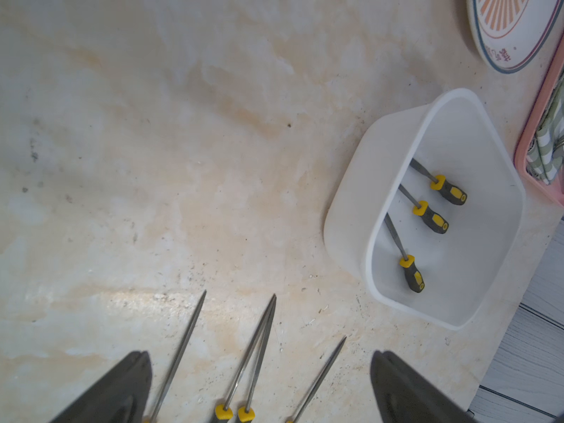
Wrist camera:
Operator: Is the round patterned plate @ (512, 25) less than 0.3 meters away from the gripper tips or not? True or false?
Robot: False.
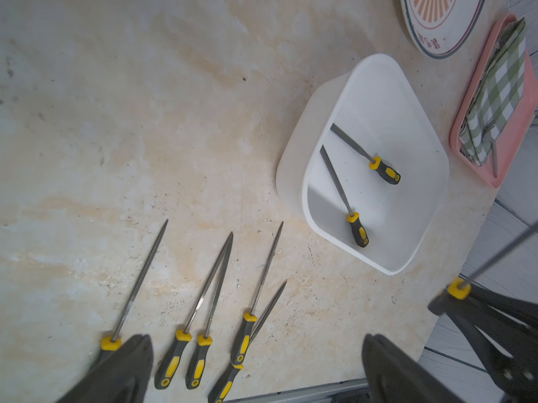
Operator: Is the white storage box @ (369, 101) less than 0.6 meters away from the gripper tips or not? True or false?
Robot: True.
